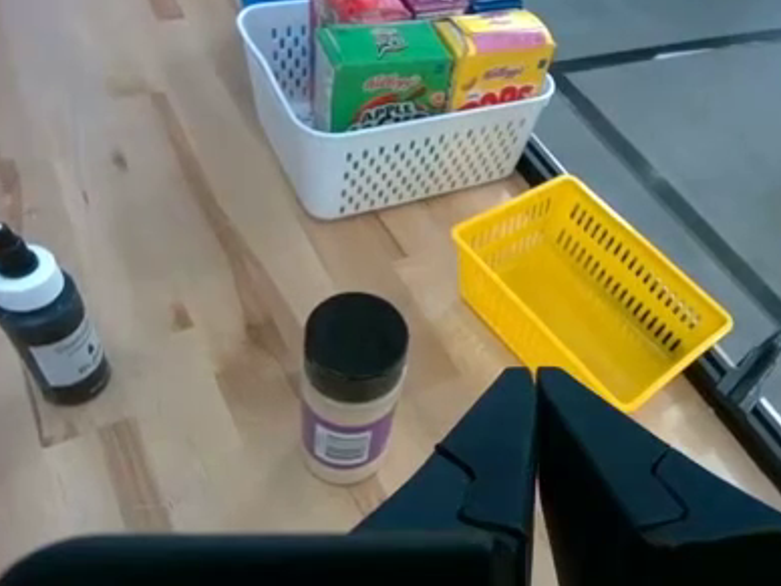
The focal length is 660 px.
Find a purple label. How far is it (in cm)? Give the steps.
Position in the image: (343, 446)
Edges: (302, 434), (387, 440)
Size in the image = sqrt((387 - 302)**2 + (440 - 434)**2) = 85 px
Physical size ~ 4.1 cm
Distance from the camera = focal length * physical size / size in the image = 660 * 4.1 / 85 = 31.8 cm
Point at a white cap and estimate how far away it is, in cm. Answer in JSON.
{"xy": [21, 295], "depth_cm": 27.6}
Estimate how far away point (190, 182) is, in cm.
45.6
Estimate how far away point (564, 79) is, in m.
2.196
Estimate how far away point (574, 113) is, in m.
2.078
